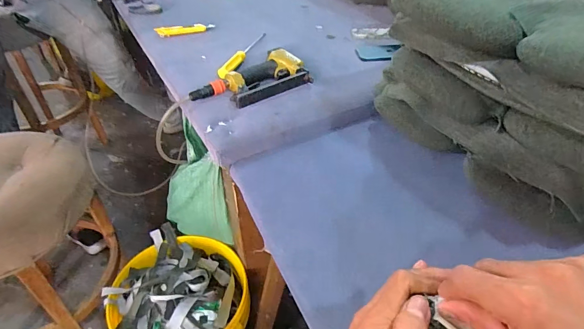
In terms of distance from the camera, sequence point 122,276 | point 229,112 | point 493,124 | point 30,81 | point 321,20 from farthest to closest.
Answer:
1. point 30,81
2. point 321,20
3. point 122,276
4. point 229,112
5. point 493,124

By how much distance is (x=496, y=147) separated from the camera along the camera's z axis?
51.4 cm

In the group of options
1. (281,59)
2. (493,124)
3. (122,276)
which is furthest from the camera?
(122,276)

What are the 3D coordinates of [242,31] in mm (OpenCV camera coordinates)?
(-141, -378, 1026)

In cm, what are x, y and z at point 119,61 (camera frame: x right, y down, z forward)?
(-73.8, -44.3, 154.3)

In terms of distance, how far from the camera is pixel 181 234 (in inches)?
39.34

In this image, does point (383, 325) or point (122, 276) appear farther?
point (122, 276)

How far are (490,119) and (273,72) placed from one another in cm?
44.9

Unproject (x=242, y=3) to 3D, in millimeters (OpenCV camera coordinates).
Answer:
(-169, -544, 1217)

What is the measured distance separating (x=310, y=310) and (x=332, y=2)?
1.040 metres

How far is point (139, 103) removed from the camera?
5.788ft

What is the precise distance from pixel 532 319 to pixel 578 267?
4.3 centimetres

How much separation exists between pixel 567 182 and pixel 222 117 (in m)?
0.546

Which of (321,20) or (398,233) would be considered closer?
(398,233)

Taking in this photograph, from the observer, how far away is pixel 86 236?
141.5cm

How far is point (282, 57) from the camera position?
81.0cm

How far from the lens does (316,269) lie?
1.605 ft

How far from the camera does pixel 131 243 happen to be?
157.3cm

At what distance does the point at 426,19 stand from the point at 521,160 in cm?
23.0

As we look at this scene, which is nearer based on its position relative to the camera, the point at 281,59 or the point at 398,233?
the point at 398,233

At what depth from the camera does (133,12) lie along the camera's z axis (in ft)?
3.800

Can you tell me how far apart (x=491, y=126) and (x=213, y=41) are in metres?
0.730

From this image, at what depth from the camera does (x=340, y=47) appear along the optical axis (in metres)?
0.948
